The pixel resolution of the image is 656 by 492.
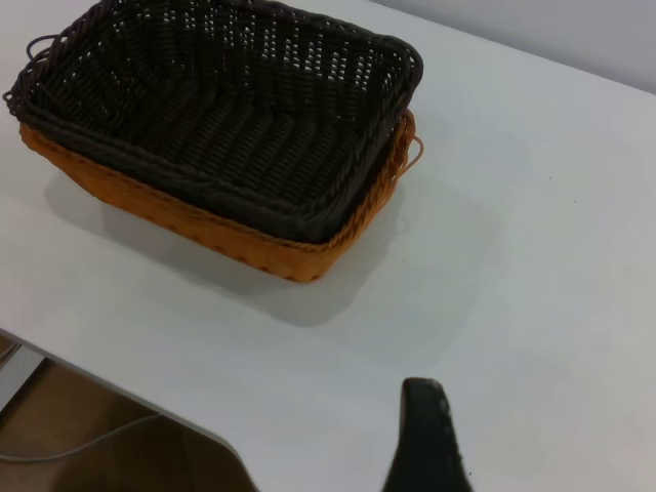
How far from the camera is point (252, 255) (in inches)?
20.17

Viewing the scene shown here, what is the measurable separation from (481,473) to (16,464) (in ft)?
3.181

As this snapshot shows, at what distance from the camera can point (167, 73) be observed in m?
0.640

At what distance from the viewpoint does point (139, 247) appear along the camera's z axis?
1.800 feet

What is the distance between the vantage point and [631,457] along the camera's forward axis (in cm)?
46.5

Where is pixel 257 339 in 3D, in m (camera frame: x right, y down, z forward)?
(-0.052, 0.072, 0.505)

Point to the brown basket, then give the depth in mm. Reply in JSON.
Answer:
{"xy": [205, 231], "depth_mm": 513}

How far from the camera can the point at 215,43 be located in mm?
599

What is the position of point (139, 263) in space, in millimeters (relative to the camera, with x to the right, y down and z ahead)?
(-157, 11, 539)

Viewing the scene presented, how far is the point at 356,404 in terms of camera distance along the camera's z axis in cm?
47.9

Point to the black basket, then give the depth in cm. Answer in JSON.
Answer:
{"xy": [226, 114], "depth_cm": 62.2}

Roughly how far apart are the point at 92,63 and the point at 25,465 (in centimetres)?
85.4

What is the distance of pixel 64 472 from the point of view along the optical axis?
1124 millimetres

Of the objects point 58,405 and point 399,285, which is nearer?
point 399,285

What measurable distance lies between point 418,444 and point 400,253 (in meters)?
0.460

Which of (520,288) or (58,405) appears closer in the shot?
(520,288)

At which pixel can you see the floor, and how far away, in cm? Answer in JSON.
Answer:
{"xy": [59, 447], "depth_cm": 114.6}

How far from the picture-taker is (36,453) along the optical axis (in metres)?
1.140

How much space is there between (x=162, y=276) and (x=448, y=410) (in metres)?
0.259

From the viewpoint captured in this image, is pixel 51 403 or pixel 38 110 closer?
pixel 38 110
